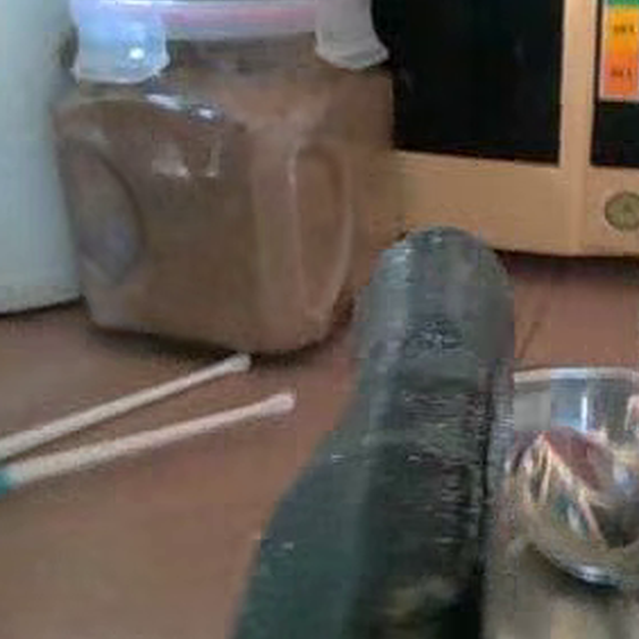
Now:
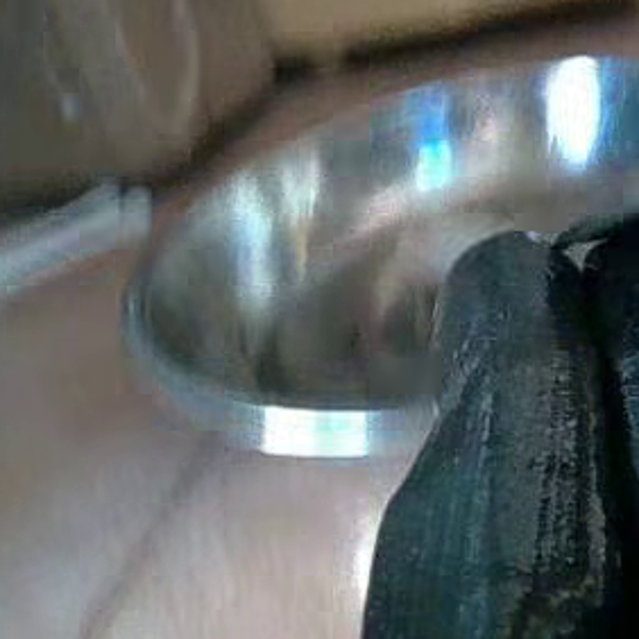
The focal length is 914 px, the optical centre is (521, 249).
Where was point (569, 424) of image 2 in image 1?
on the gripper
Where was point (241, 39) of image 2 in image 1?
[382, 235]
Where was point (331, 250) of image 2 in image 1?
hidden
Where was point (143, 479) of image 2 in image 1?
out of view
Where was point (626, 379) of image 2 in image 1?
on the gripper
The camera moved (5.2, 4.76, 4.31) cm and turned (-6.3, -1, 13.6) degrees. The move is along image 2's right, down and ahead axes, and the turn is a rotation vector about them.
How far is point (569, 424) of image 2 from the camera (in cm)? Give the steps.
Same point in image 1: it moves with the camera, so can't triangulate
Estimated depth ≈ 6.5 cm
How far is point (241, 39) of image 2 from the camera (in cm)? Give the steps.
Same point in image 1: (382, 235)
Lens distortion: small
Without the rotation = (382, 235) rotated by (6.3, 1, -13.6) degrees = (386, 166)
Disparity in x = 386 - 241 = 145 px
Pixels from centre = 386 - 521 = -135 px
Depth = (focal length · move right - pixels from centre · move ahead) / disparity = (914 · 5.2 - (-135) · 4.31) / 145 = (4752.8 - (-581.85)) / 145 = 5334.65 / 145 = 36.8 cm
